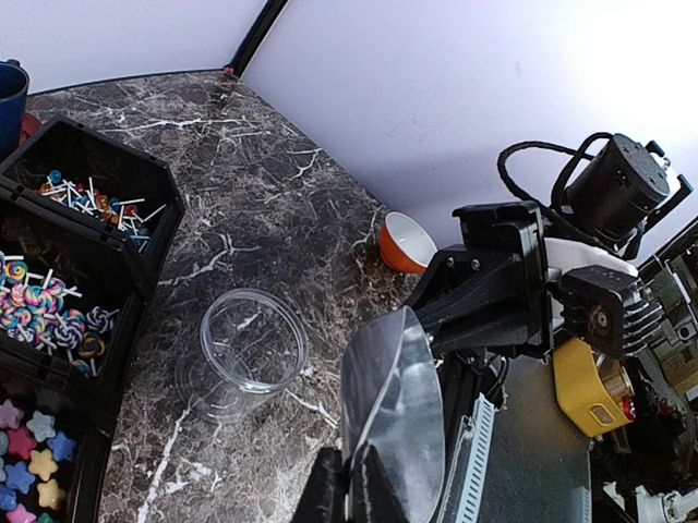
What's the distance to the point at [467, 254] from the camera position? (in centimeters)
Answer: About 22 centimeters
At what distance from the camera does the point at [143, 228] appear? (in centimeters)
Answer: About 36 centimeters
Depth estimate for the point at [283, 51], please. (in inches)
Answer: About 30 inches
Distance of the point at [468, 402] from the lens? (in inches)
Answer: About 21 inches
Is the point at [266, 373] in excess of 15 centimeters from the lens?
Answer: Yes
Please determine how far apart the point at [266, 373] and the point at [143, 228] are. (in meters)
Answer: About 0.20 meters
